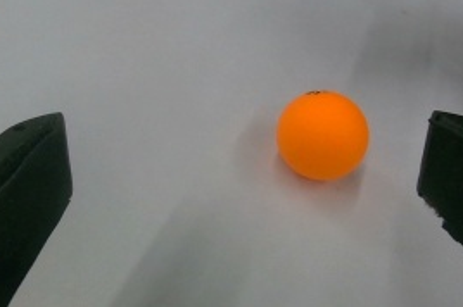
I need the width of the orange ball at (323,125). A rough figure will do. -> 0.04 m
